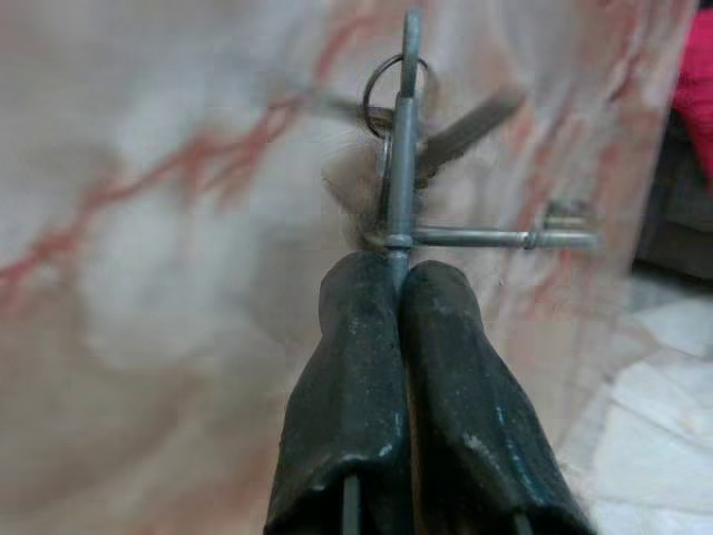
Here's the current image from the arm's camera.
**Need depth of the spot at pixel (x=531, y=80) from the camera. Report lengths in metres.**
0.229 metres

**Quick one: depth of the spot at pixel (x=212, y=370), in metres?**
0.149 metres

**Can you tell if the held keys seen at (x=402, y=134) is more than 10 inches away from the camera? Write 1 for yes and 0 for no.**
0

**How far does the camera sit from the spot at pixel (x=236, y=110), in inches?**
4.9 inches

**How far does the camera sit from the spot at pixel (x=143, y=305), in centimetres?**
12.5 centimetres

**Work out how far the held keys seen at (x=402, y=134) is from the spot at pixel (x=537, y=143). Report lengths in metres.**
0.183 metres

